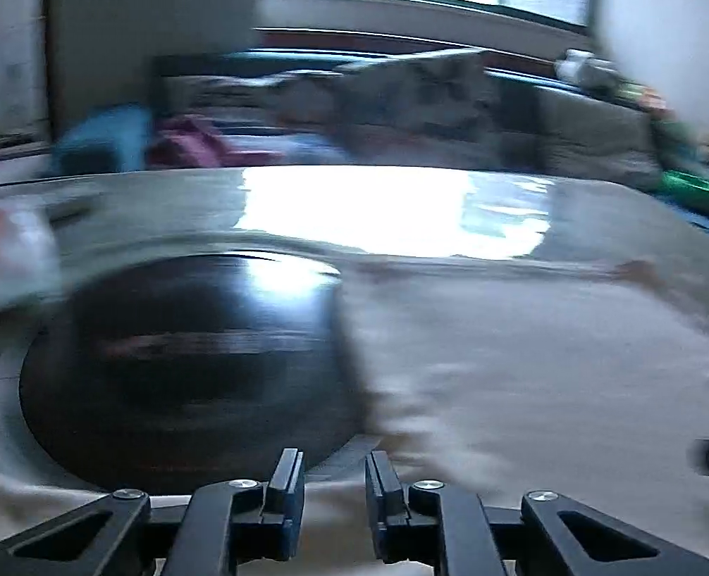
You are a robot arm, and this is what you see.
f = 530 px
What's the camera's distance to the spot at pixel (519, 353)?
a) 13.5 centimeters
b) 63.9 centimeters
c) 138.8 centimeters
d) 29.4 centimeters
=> d
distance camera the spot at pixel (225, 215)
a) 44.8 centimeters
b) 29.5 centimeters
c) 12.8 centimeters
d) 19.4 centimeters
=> a
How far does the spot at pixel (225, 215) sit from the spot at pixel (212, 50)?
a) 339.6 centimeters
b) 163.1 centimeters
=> b
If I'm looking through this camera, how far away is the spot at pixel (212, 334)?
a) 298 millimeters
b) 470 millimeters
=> a
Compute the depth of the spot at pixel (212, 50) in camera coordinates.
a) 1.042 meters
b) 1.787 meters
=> b
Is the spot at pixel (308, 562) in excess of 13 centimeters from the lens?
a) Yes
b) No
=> a
